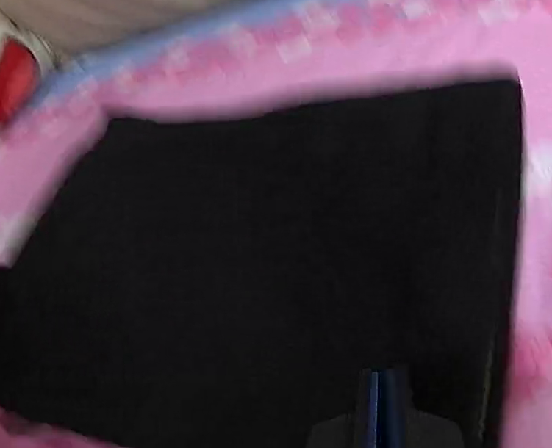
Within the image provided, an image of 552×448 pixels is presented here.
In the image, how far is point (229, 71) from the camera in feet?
1.528

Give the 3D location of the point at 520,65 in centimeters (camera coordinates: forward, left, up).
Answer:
(27.7, -16.6, 11.8)

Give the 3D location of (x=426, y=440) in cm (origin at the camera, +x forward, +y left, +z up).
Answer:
(8.2, -3.0, -4.5)

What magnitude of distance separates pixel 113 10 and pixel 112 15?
1.4 centimetres

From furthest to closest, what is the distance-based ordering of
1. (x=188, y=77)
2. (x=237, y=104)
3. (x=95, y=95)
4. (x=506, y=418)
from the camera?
(x=95, y=95), (x=188, y=77), (x=237, y=104), (x=506, y=418)

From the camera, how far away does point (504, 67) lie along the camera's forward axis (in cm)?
28.3

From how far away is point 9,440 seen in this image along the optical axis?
23.1cm

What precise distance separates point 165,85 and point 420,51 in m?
0.308

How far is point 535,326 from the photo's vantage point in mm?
156

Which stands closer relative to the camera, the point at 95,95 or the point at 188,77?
the point at 188,77

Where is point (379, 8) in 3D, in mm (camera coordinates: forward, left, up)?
(431, -96, 228)

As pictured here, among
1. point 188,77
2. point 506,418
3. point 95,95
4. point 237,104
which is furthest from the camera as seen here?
point 95,95

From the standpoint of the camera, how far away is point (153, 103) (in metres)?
0.497

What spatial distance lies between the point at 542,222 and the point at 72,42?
2.695 feet

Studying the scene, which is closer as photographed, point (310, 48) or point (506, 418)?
point (506, 418)

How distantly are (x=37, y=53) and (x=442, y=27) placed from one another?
0.744 metres

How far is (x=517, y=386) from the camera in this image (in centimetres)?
14.4

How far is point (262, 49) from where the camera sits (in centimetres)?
47.2

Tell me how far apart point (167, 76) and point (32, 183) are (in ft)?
0.702

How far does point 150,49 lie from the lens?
67.3 centimetres

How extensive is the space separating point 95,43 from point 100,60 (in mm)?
50

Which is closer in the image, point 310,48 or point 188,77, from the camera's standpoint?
point 310,48

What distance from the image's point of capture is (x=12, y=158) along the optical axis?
0.657 meters
